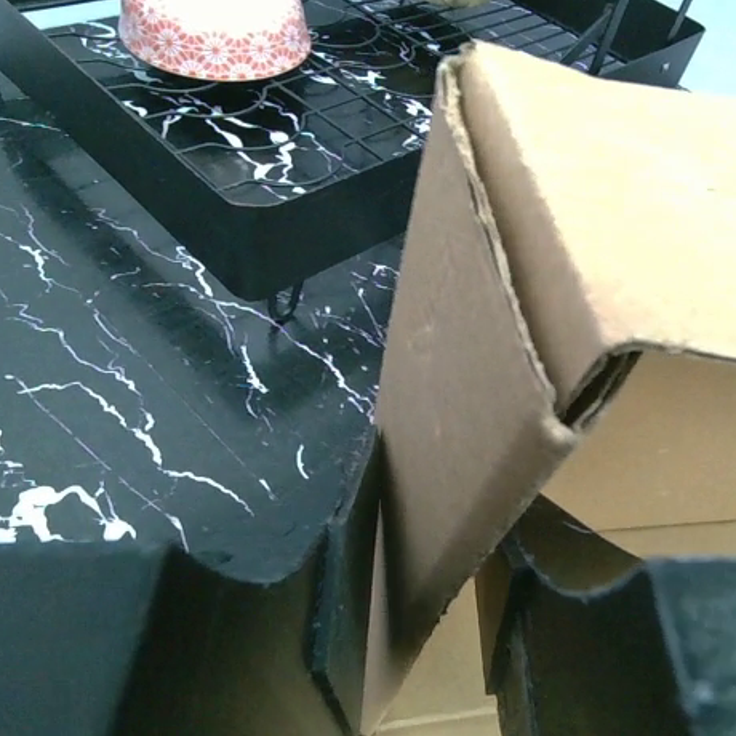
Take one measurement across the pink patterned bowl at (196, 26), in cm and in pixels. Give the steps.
Real size ≈ 11.0 cm
Edges: (119, 28), (306, 28)
Size in the image = 306 - 119 = 187 px
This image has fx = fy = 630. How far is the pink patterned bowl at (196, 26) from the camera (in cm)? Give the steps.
Depth = focal length · real size / size in the image = 630 · 11.0 / 187 = 37.1 cm
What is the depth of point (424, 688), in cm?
20.0
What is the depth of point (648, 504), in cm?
20.9
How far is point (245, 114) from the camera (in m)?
0.393
